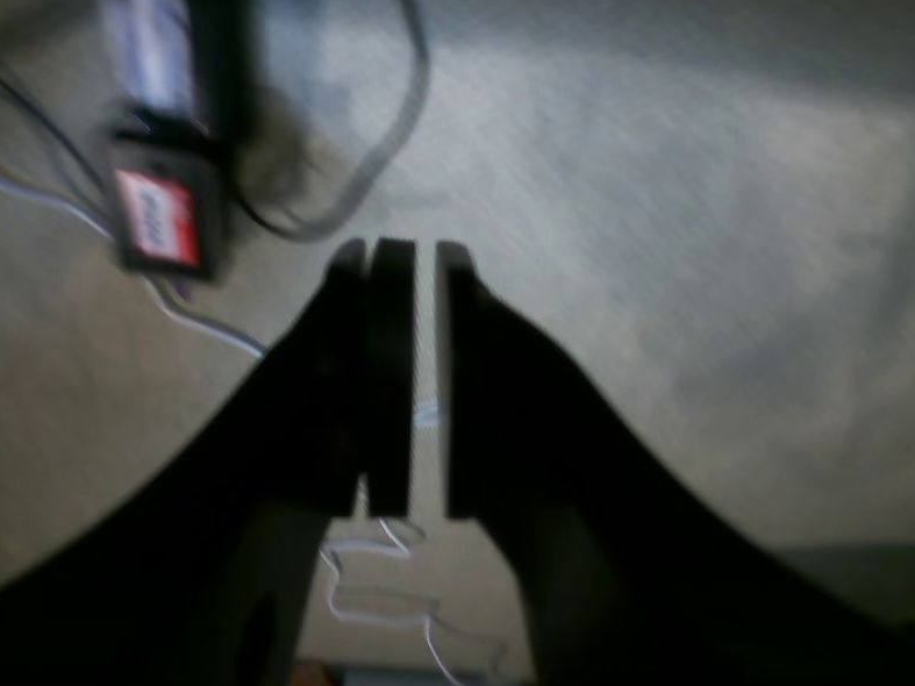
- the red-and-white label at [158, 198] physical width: 58 millimeters
